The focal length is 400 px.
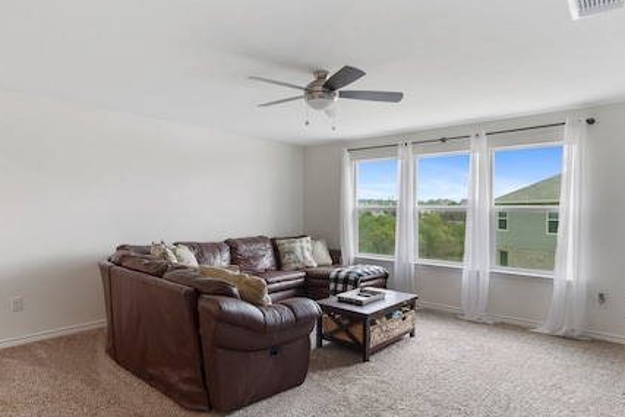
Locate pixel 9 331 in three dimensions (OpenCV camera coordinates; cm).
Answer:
(-273, 111, 336)

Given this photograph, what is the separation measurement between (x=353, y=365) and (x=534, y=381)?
4.39 feet

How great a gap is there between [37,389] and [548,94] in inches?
188

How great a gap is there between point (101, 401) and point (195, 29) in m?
2.42

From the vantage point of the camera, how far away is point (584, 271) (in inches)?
165

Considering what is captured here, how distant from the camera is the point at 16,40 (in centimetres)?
240

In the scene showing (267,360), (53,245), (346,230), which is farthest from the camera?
(346,230)

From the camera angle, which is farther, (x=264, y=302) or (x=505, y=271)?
(x=505, y=271)

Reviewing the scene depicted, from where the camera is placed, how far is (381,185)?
5.87m

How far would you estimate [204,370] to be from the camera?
2407 mm

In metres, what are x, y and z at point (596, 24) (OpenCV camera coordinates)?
(1.59, -1.04, 2.38)

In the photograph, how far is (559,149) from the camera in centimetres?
453

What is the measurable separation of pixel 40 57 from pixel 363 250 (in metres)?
4.60

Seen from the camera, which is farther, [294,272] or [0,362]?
[294,272]

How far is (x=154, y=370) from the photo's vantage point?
2.70 meters

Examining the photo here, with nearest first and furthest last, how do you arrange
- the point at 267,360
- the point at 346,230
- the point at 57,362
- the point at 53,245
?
1. the point at 267,360
2. the point at 57,362
3. the point at 53,245
4. the point at 346,230

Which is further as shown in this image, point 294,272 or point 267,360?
point 294,272

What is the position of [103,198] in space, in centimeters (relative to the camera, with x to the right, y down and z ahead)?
(-221, -11, 403)

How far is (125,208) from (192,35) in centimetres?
248

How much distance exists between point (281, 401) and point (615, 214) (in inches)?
145

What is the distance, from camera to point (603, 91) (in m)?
3.72

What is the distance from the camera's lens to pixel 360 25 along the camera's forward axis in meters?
2.32

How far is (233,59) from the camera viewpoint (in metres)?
2.77
